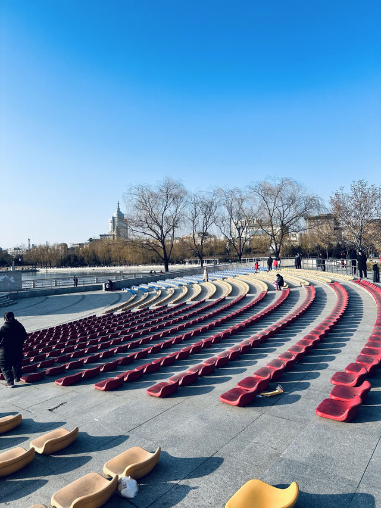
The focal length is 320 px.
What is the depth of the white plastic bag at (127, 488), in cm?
399.0
